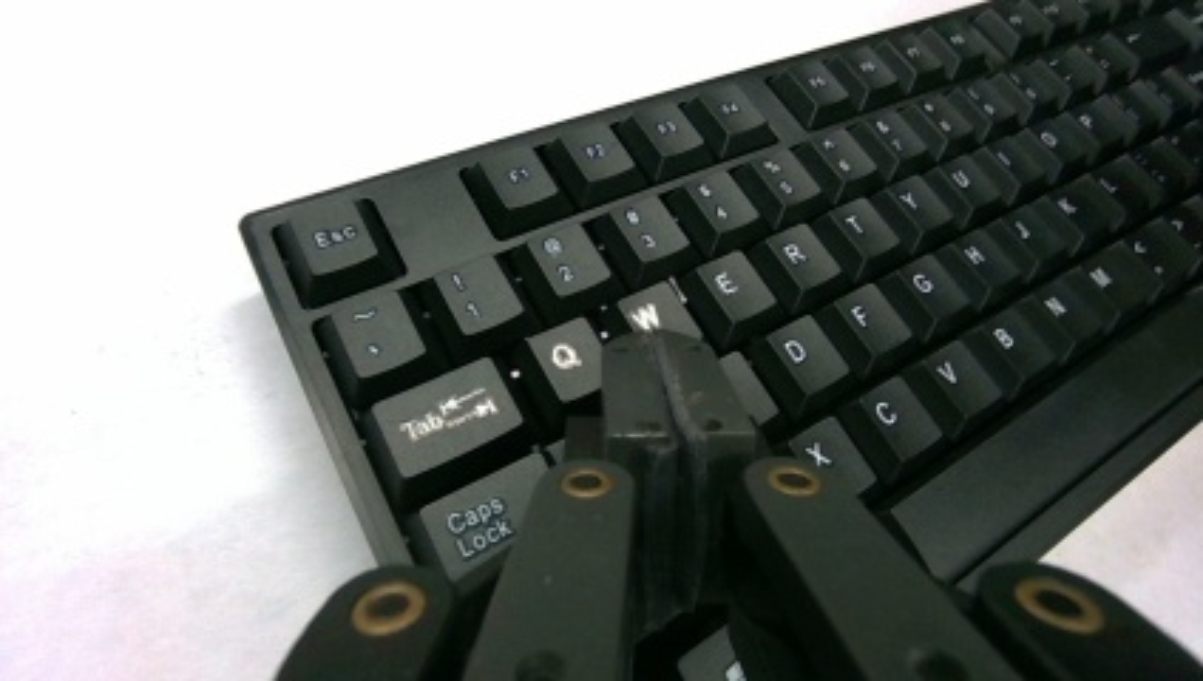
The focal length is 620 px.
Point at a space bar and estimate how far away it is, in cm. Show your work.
Pixel: (991, 489)
Endpoints: (1043, 400), (1092, 466)
Apparent size = sqrt((1092 - 1043)^2 + (466 - 400)^2) = 82 px
Real size: about 1.6 cm
Distance = focal length * real size / apparent size = 620 * 1.6 / 82 = 12.1 cm
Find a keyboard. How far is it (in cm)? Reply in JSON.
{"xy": [895, 208], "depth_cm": 14.5}
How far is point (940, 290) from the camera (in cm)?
13.5
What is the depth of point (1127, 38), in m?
0.198
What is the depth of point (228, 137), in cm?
14.6
